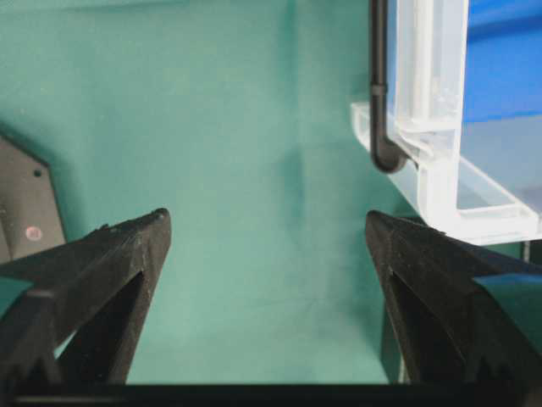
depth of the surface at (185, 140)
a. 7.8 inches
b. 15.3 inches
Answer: b.
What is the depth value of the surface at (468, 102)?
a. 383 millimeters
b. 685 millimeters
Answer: a.
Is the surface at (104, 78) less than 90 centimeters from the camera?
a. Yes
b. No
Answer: a.
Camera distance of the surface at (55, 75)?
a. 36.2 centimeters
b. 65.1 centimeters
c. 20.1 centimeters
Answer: a.
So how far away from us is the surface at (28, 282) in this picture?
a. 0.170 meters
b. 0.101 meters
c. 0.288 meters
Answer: b.
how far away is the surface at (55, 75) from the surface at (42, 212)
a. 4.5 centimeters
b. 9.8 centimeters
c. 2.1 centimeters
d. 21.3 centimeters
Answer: b.
